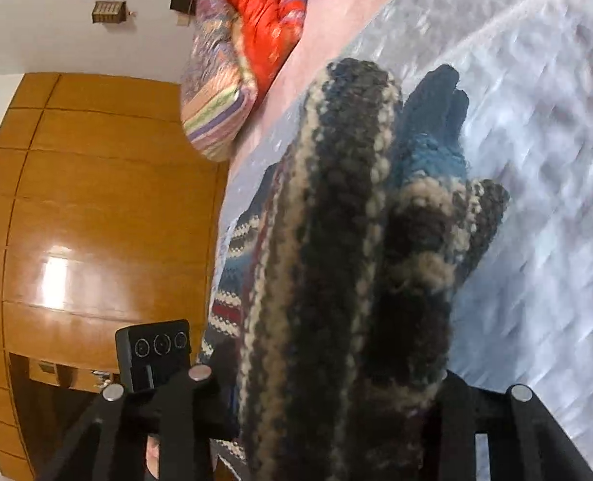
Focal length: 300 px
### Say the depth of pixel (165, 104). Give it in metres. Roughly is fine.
Looks like 2.1m.

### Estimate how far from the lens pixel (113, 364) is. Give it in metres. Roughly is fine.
It's about 1.7m away.

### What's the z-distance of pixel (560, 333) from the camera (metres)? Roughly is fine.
About 0.1m from the camera.

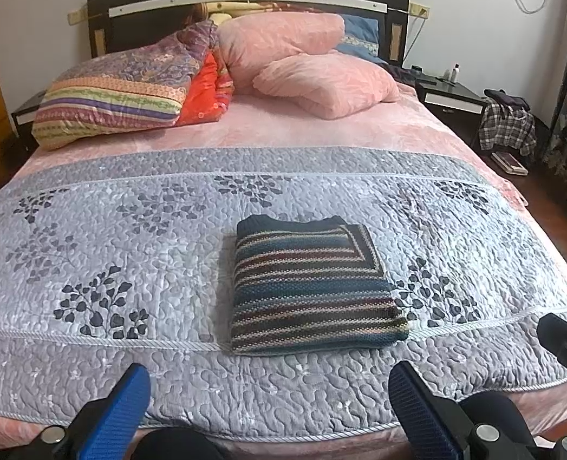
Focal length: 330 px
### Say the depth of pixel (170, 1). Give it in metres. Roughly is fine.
Looks like 1.4m.

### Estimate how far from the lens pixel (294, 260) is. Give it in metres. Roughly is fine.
It's about 0.6m away.

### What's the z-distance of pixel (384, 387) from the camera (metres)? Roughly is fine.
About 0.4m from the camera.

